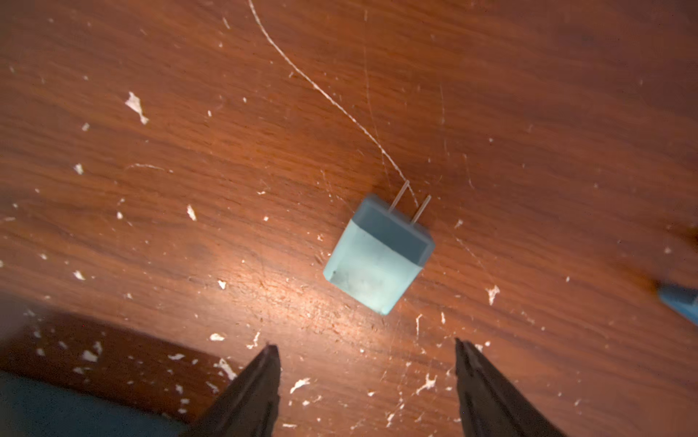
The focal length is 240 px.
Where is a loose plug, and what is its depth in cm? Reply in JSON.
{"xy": [377, 257], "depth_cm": 11.9}
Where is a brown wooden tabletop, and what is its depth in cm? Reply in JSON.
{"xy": [188, 151], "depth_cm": 14.2}
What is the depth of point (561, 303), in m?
0.14
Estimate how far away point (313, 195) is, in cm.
14.2
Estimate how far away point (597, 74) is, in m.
0.12
